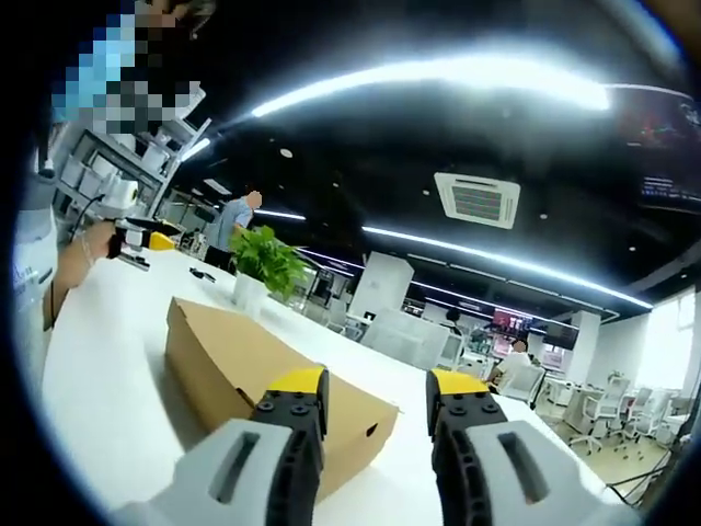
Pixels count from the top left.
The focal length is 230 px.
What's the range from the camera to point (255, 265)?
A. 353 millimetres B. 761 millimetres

B.

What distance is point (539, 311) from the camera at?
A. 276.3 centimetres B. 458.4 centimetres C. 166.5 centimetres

B.

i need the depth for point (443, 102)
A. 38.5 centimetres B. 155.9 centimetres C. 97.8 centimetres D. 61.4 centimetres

B.

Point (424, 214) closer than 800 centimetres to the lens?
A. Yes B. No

A.

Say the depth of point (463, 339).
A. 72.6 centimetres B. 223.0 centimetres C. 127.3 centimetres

B.

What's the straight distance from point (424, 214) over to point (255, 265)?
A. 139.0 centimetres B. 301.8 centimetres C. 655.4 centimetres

B.

